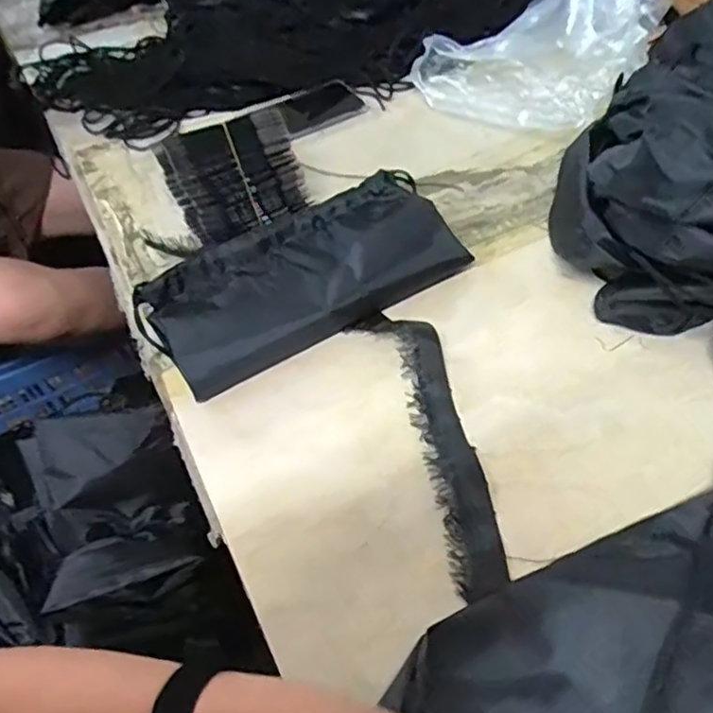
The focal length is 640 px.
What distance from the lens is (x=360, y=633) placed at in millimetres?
408

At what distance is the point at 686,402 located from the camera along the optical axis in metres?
0.503

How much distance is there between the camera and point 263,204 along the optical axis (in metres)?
0.655

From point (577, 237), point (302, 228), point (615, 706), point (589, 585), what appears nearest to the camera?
point (615, 706)

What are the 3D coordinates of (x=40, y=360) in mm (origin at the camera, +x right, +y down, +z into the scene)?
(-582, 11, 1216)

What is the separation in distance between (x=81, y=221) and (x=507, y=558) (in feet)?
3.554

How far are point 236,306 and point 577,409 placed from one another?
0.302 meters

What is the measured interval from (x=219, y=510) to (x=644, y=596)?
0.302 metres

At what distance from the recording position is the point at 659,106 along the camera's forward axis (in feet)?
1.837

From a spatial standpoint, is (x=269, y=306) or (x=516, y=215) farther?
(x=516, y=215)

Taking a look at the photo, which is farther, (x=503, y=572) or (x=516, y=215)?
(x=516, y=215)

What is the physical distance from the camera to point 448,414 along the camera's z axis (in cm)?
51.3

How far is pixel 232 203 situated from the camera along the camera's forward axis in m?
0.639

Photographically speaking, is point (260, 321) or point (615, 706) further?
point (260, 321)

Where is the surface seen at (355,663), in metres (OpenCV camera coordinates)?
(-0.001, 0.194, 0.394)

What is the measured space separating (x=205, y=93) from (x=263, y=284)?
0.410 m

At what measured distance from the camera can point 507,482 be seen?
471mm

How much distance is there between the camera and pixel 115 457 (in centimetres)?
61.8

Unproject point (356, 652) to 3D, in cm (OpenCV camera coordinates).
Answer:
(0.1, 18.9, 39.9)

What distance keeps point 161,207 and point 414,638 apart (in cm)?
53.5

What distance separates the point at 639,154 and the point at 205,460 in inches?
15.81

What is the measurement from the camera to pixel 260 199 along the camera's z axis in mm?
650

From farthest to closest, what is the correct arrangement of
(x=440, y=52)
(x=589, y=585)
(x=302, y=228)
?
1. (x=440, y=52)
2. (x=302, y=228)
3. (x=589, y=585)
